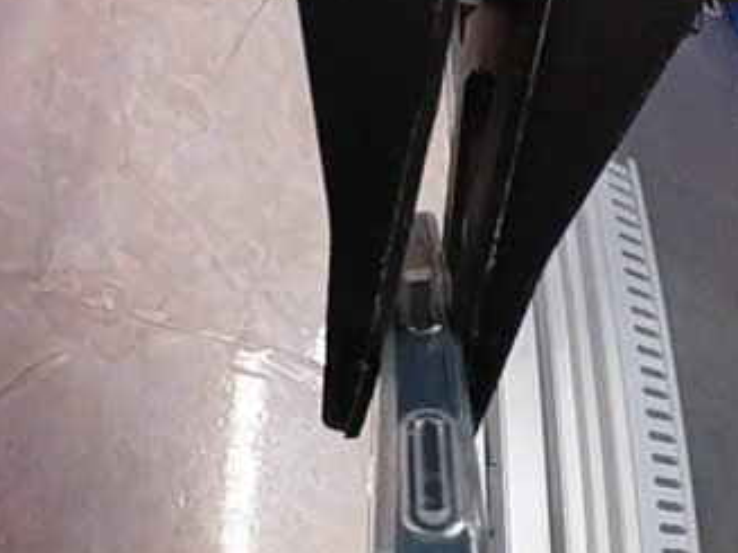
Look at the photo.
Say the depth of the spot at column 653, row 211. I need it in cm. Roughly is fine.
42 cm.

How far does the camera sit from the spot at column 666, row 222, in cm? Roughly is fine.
43 cm.

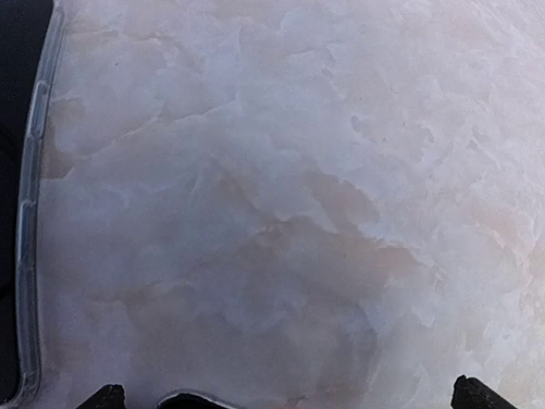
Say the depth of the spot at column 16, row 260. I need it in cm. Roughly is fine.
9 cm.

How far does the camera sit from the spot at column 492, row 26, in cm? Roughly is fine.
18 cm.

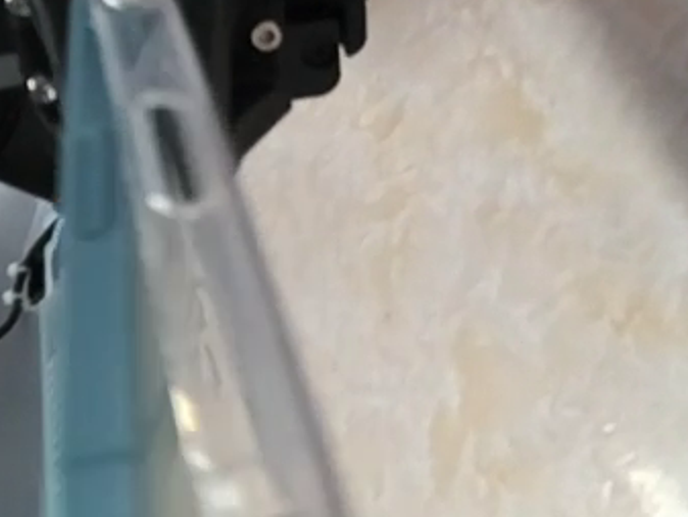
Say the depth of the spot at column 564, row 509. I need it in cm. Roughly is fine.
25 cm.

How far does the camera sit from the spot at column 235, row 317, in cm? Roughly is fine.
9 cm.

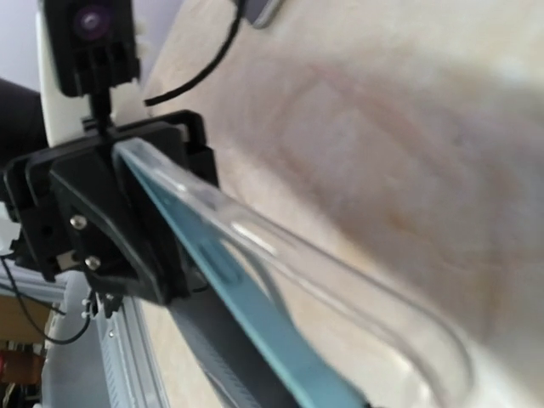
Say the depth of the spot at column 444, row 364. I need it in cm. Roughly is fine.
16 cm.

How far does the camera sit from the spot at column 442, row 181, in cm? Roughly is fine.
19 cm.

